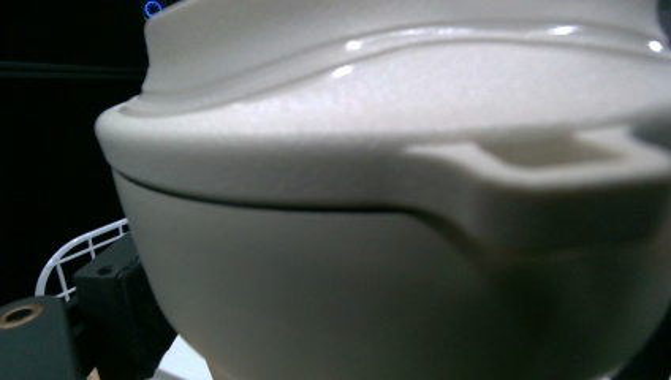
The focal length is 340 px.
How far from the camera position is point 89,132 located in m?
1.054

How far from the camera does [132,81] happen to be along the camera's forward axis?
3.777ft

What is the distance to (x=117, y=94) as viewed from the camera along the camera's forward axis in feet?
3.659

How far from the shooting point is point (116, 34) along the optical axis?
109.0 cm

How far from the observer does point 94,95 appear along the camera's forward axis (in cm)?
105.1

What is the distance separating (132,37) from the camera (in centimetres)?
113.6

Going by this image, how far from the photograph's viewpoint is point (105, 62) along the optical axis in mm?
1069

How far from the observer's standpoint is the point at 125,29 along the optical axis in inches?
43.88

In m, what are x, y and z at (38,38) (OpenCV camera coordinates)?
(-0.788, -0.406, 0.911)

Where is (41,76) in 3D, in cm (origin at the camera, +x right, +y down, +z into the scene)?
(-79.7, -31.1, 93.0)
